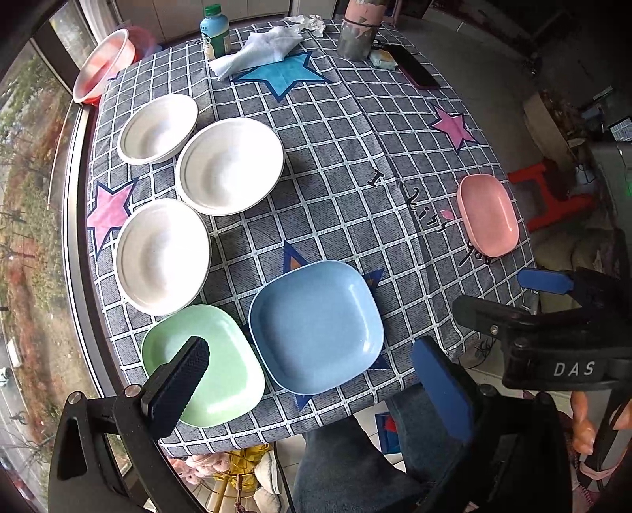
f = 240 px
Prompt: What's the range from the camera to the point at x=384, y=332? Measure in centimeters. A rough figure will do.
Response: 27

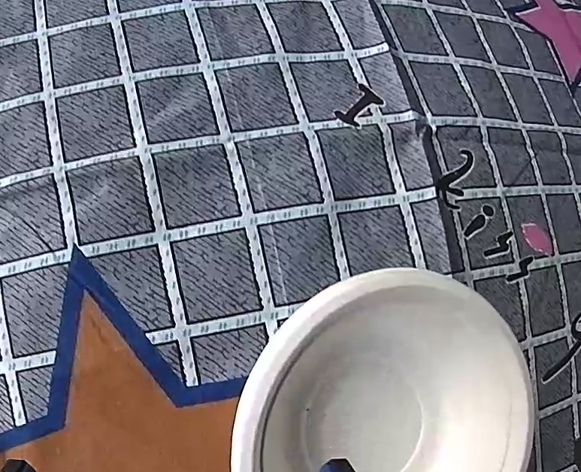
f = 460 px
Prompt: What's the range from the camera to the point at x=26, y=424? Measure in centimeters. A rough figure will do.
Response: 18

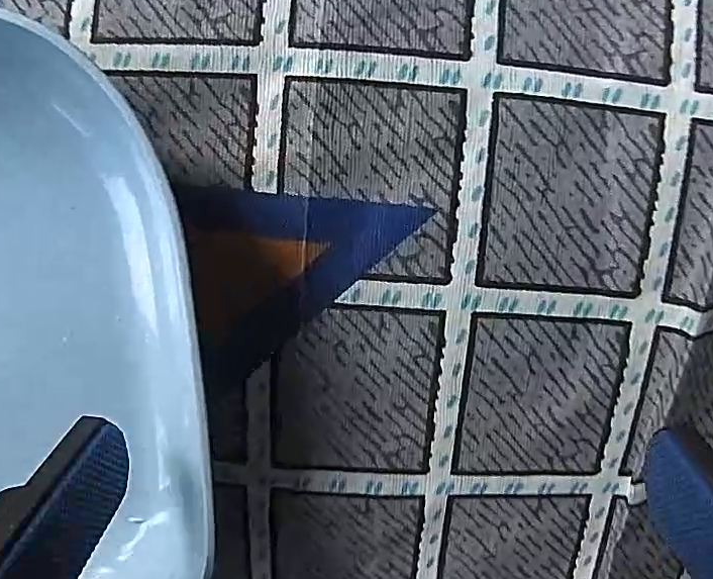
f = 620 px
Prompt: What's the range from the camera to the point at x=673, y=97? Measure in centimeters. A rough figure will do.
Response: 14

